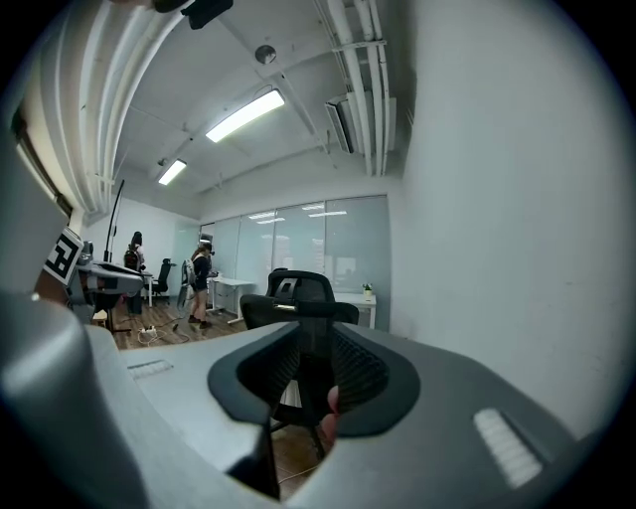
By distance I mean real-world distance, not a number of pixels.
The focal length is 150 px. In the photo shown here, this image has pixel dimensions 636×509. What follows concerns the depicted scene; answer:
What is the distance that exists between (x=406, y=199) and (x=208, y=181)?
4.616 metres

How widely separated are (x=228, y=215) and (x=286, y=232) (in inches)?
76.71

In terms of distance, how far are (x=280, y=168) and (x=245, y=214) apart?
1.314 meters

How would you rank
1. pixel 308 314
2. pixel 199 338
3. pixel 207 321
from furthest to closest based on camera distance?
pixel 207 321 > pixel 199 338 > pixel 308 314

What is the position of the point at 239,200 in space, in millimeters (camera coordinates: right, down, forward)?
(-1891, -1250, 3422)

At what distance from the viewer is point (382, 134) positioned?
145.0 cm

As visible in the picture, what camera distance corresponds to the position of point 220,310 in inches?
115.52

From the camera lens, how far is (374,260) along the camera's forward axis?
2201 millimetres

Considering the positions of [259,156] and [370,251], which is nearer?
[370,251]

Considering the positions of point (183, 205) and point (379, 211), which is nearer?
point (379, 211)

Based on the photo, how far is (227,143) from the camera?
2185 mm

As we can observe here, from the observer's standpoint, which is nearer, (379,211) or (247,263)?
(379,211)

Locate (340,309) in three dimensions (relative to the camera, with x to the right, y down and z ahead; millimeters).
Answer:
(88, 214, 519)

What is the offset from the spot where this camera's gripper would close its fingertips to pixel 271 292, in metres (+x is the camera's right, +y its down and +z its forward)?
(-0.203, 0.148, 0.578)

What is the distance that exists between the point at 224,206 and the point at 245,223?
3.681ft

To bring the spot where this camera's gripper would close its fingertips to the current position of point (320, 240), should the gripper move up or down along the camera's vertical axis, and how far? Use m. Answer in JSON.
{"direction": "up", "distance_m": 0.230}

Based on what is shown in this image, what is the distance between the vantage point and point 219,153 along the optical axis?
244.4 centimetres

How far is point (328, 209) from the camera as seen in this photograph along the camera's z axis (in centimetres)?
255.9

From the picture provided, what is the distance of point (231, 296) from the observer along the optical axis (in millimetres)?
2964

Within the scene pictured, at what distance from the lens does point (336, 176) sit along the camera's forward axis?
8.413ft

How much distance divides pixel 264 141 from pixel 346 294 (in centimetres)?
298.0

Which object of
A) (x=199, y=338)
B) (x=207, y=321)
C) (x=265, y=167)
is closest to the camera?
(x=199, y=338)

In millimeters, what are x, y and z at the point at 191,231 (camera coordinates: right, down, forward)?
(-3824, -593, 3833)

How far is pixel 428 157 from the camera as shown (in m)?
1.014

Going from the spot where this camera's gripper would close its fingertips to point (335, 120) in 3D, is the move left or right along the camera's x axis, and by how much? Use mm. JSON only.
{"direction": "right", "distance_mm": 239}

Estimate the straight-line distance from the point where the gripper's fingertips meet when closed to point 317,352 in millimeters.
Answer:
615

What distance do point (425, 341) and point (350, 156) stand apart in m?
3.000
